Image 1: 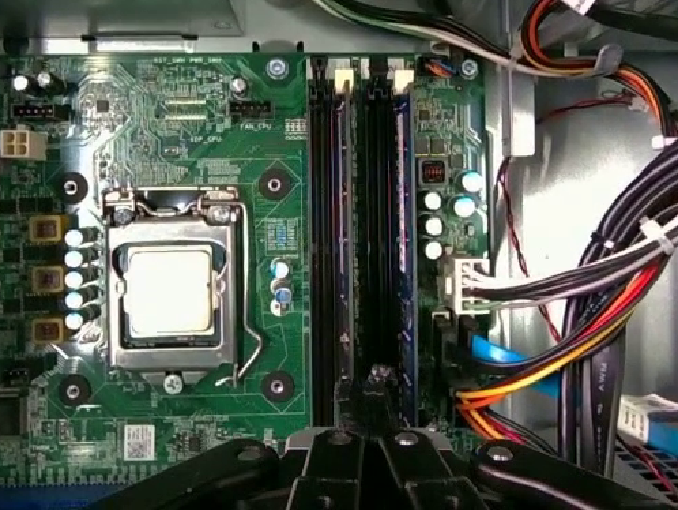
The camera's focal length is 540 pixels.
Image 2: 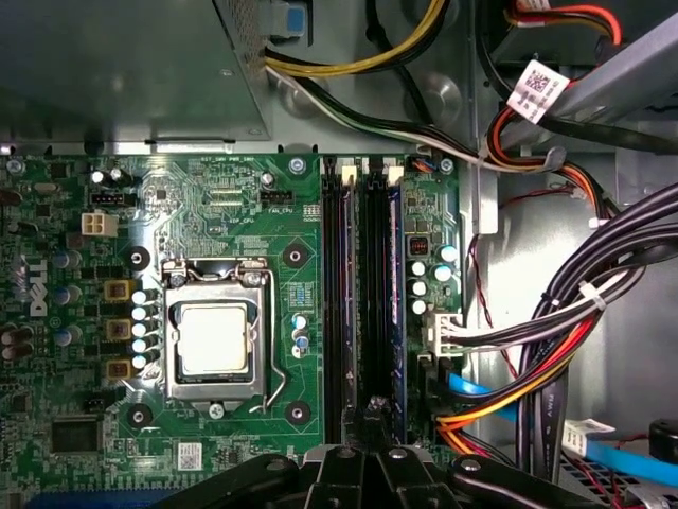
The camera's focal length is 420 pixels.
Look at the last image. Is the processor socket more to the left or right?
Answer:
left
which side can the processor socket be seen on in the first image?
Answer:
left
